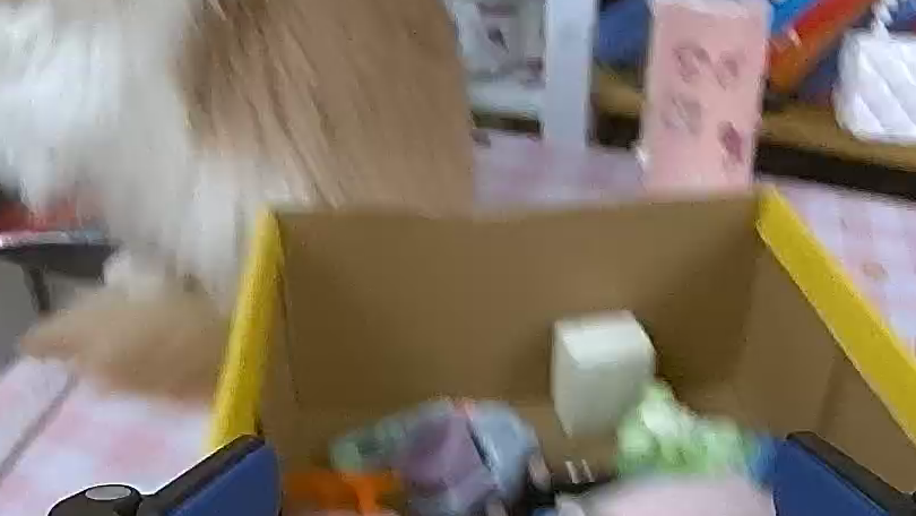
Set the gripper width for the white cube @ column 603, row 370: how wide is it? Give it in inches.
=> Around 2.0 inches, I'd say.
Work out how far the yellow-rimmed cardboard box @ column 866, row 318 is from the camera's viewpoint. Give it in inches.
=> About 12.1 inches from the camera.
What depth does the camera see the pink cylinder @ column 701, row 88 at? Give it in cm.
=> Around 56.2 centimetres.
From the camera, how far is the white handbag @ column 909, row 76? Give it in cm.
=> 63.8 centimetres or so.
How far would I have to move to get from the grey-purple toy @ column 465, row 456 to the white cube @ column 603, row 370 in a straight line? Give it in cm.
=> It's about 8.4 centimetres.
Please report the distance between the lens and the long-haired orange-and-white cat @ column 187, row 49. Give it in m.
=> The depth is 0.374 metres.
